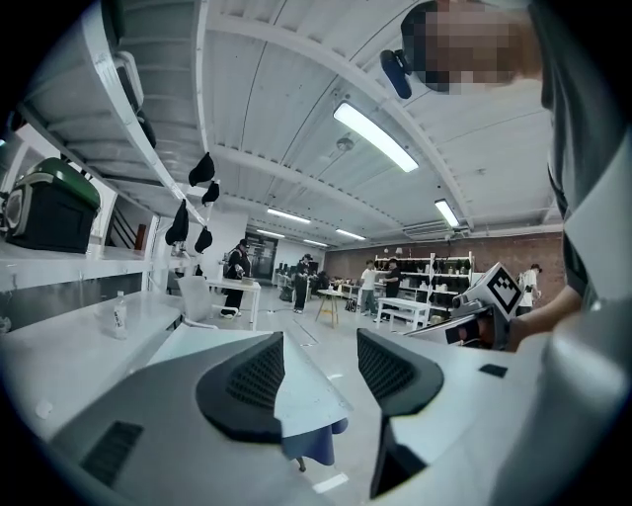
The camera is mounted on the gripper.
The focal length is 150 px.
- Is point <207, 134> farther from the camera than point <277, 309>, or is it the other way around?
= point <277, 309>
- Is point <394, 319> farther from the camera than point <340, 191>, or is it the other way around?
= point <394, 319>
- Is point <329, 202> farther from the camera than point <314, 210>, or is it the other way around?
= point <314, 210>
- How far is point <442, 311> from me, looking through this camera, in centimeters?
= 296
